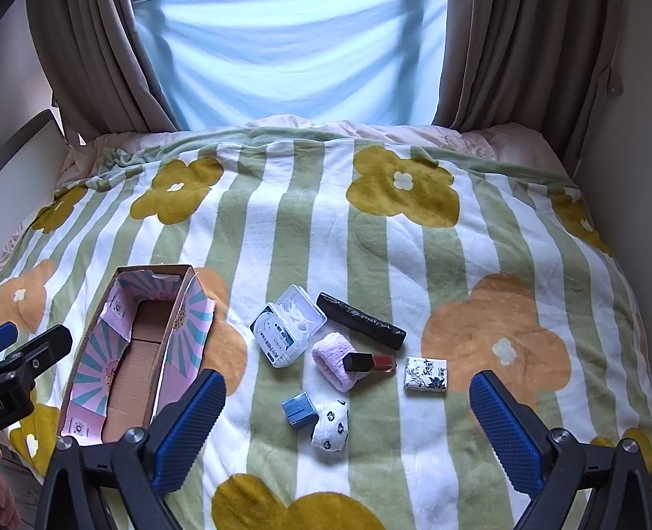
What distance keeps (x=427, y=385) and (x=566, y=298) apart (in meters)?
0.31

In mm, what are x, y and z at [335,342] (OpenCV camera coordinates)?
(12, 103, 377)

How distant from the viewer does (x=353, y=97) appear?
89.1cm

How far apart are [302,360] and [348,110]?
2.873 ft

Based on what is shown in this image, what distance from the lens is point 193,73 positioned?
809 mm

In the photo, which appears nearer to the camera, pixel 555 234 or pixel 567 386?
pixel 567 386

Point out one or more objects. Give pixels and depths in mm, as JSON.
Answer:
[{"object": "blanket", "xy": [392, 260], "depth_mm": 467}, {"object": "dark-and-red lipstick", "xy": [370, 362], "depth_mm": 360}, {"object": "spotted white roll", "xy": [329, 423], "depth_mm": 307}, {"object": "black roll", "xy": [360, 320], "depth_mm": 402}, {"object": "white patterned box", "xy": [424, 373], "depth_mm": 349}, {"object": "blue block", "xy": [299, 408], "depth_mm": 320}]

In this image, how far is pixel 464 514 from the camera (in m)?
0.21

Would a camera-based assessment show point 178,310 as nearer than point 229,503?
No

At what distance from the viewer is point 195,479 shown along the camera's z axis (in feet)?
0.88

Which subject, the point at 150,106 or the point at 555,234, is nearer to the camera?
the point at 555,234

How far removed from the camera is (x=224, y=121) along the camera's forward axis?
3.137ft

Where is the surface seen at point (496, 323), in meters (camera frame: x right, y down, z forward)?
(0.267, 0.088, 0.391)

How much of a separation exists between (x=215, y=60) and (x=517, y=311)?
3.707 feet

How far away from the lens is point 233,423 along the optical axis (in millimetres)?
333

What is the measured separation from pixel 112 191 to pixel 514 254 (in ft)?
3.37

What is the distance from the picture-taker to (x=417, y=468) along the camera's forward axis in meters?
0.27

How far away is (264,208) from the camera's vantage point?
53.7 cm
